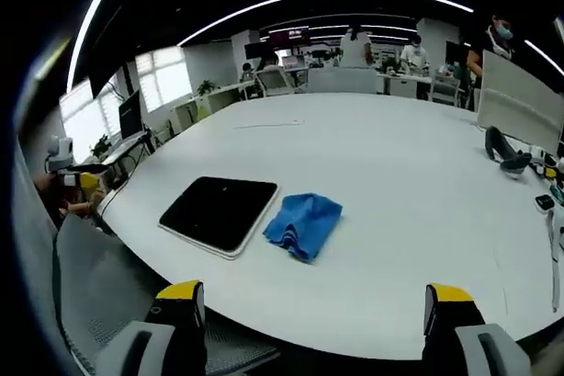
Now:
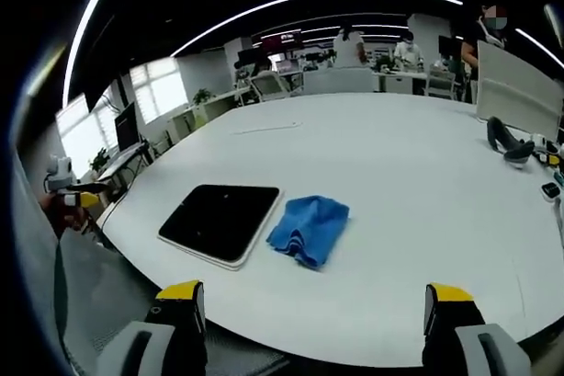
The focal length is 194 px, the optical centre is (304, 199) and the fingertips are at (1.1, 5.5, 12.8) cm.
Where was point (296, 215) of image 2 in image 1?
[291, 210]
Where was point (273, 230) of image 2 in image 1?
[269, 223]
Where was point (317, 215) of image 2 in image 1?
[312, 212]
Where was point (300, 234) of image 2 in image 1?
[294, 229]
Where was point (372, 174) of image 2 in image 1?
[367, 175]
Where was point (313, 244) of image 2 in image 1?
[306, 239]
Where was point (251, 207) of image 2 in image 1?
[249, 200]
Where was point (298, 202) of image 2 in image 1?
[293, 198]
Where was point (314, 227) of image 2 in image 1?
[308, 222]
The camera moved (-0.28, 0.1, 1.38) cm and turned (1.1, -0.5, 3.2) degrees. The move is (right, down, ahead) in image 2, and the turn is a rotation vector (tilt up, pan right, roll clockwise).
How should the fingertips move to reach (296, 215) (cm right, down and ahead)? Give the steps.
In image 1: (291, 210)
Lens distortion: small
With the camera's turn undone = (291, 210) rotated by (-1.1, 0.5, -3.2) degrees = (293, 214)
Parallax in x = 293 − 296 = -3 px, too small to triangulate
Estimated depth ≈ 27.1 cm
Right of the camera = (x − centre x) × depth ÷ focal length = (296 − 304) × 27.1 ÷ 194 = -1.1 cm
Down from the camera = (y − centre y) × depth ÷ focal length = (215 − 199) × 27.1 ÷ 194 = 2.2 cm
Offset = (right, down, depth) − fingertips = (-1.1, 2.2, 27.1) − (1.1, 5.5, 12.8) = (-2.2, -3.3, 14.3) cm
Between the fingers? no
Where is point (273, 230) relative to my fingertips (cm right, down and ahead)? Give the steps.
In image 1: (269, 223)
Lens distortion: small
With the camera's turn undone = (269, 223) rotated by (-1.1, 0.5, -3.2) degrees = (272, 229)
Parallax in x = 272 − 273 = -1 px, too small to triangulate
Estimated depth ≈ 25.5 cm
Right of the camera = (x − centre x) × depth ÷ focal length = (273 − 304) × 25.5 ÷ 194 = -4.1 cm
Down from the camera = (y − centre y) × depth ÷ focal length = (230 − 199) × 25.5 ÷ 194 = 4.1 cm
Offset = (right, down, depth) − fingertips = (-4.1, 4.1, 25.5) − (1.1, 5.5, 12.8) = (-5.2, -1.4, 12.7) cm
Between the fingers? no
